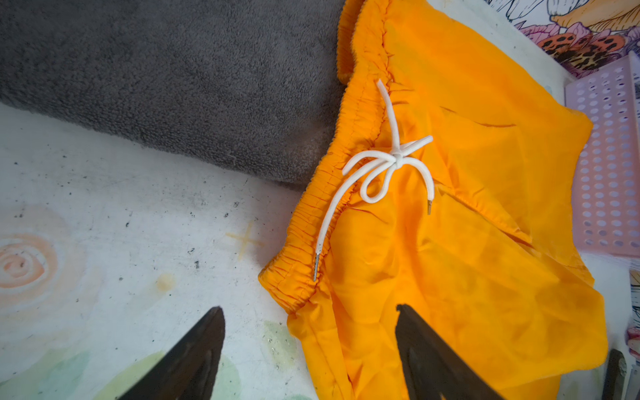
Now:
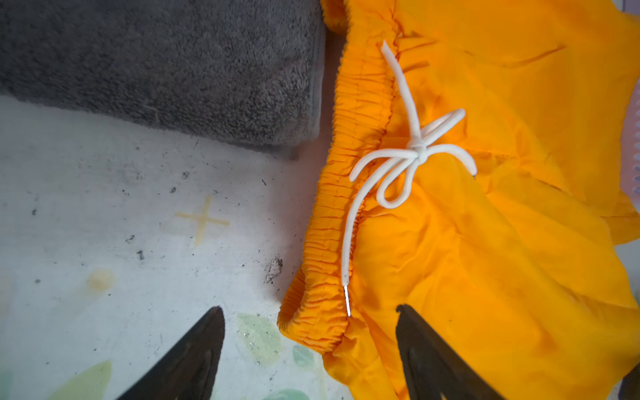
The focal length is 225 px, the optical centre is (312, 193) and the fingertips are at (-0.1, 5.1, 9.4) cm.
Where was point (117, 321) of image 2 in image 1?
[173, 318]
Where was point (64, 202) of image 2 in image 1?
[148, 219]
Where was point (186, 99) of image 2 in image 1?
[256, 151]
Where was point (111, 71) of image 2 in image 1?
[211, 131]
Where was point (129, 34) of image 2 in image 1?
[220, 107]
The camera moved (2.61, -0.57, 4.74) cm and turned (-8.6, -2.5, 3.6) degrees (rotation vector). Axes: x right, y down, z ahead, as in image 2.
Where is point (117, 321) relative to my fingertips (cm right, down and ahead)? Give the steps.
Match in image 1: (173, 318)
Lens distortion: small
With the camera's turn undone = (173, 318) rotated by (8.6, 2.5, -3.6) degrees = (201, 282)
Disparity in x = 201 - 117 = 84 px
Pixels from centre = 201 - 312 = -111 px
Depth = (focal length * move right - pixels from centre * move ahead) / disparity = (225 * 2.61 - (-111) * 4.74) / 84 = (587.25 - (-526.14)) / 84 = 1113.39 / 84 = 13.3 cm
Right of the camera ≈ -11.6 cm
Down from the camera ≈ 7.2 cm
From the fingertips = (right, down, depth) - fingertips = (-11.6, 7.2, 13.3) - (-0.1, 5.1, 9.4) = (-11.5, 2.1, 3.9) cm
Would the fingertips close on that exact spot? no
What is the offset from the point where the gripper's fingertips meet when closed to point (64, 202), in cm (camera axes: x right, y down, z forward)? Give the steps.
Match in image 1: (148, 219)
Lens distortion: small
With the camera's turn undone = (148, 219) rotated by (8.6, 2.5, -3.6) degrees = (165, 194)
Disparity in x = 165 - 64 = 101 px
Pixels from centre = 165 - 312 = -147 px
Depth = (focal length * move right - pixels from centre * move ahead) / disparity = (225 * 2.61 - (-147) * 4.74) / 101 = (587.25 - (-696.78)) / 101 = 1284.03 / 101 = 12.7 cm
Right of the camera = (x - centre x) * depth / focal length = (64 - 312) * 12.7 / 225 = -14.0 cm
Down from the camera = (y - centre y) * depth / focal length = (202 - 193) * 12.7 / 225 = 0.5 cm
From the fingertips = (right, down, depth) - fingertips = (-14.0, 0.5, 12.7) - (-0.1, 5.1, 9.4) = (-13.9, -4.6, 3.3) cm
Would the fingertips close on that exact spot? no
